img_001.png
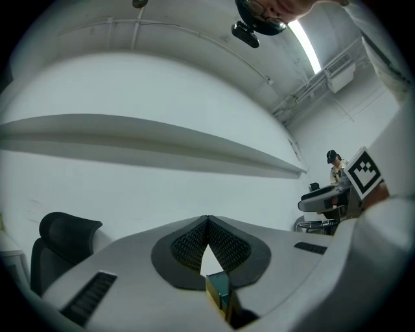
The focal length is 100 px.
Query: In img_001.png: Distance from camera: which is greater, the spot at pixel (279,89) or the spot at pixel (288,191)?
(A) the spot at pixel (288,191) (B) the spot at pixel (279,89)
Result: (B) the spot at pixel (279,89)
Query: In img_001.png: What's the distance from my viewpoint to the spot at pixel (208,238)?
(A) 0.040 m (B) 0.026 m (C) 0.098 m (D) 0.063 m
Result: (C) 0.098 m
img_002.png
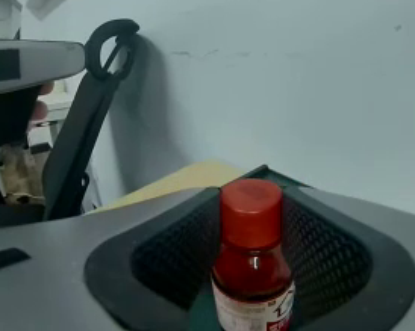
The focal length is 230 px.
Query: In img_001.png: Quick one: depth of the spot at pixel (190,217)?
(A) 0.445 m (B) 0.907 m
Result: (A) 0.445 m
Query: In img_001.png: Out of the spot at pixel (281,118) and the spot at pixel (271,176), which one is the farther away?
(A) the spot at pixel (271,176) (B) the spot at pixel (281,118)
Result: (B) the spot at pixel (281,118)
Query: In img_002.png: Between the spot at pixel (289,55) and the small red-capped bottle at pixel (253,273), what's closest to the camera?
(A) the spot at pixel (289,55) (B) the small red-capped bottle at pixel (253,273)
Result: (B) the small red-capped bottle at pixel (253,273)
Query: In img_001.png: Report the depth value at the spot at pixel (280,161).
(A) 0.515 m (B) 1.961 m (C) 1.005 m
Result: (C) 1.005 m
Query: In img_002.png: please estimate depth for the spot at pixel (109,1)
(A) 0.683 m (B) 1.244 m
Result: (A) 0.683 m
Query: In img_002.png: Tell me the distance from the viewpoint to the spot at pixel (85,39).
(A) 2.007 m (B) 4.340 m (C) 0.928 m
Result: (C) 0.928 m
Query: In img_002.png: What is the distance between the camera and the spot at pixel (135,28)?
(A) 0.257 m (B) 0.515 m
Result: (B) 0.515 m
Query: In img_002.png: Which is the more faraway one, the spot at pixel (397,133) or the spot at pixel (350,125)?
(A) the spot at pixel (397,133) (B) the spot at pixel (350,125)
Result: (B) the spot at pixel (350,125)
